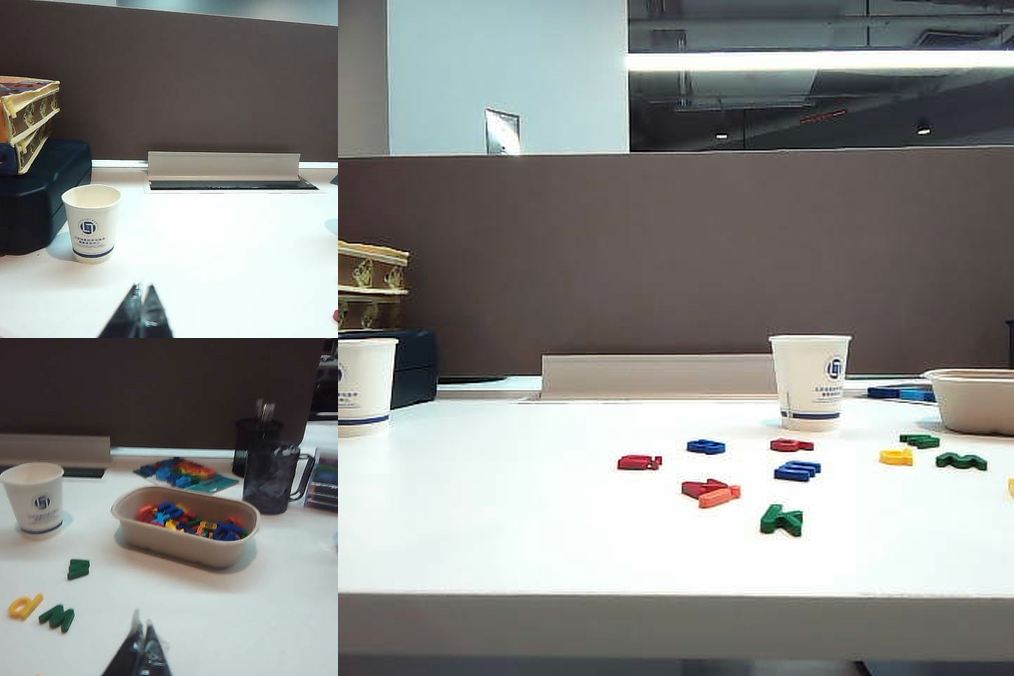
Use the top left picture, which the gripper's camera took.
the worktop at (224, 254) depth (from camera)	44.9 cm
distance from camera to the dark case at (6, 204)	40.1 cm
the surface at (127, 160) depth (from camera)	75.3 cm
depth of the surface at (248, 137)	77.0 cm
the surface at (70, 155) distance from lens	54.5 cm
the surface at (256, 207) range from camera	60.0 cm
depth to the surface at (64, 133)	70.8 cm
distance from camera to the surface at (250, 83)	72.3 cm
